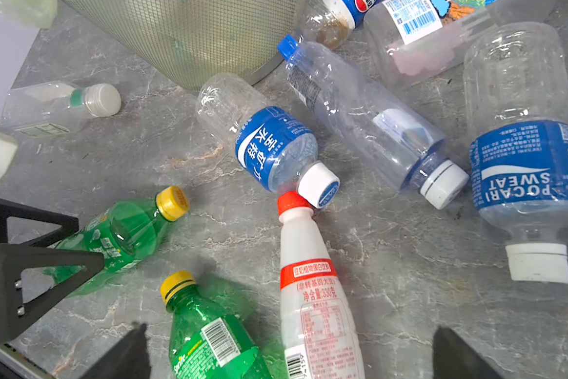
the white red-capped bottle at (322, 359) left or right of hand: Right
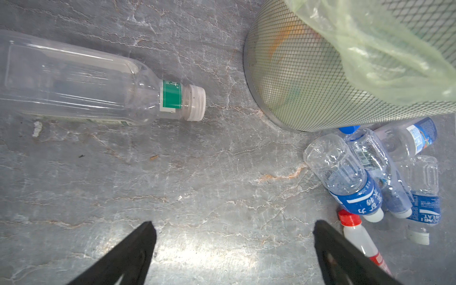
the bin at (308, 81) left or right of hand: Right
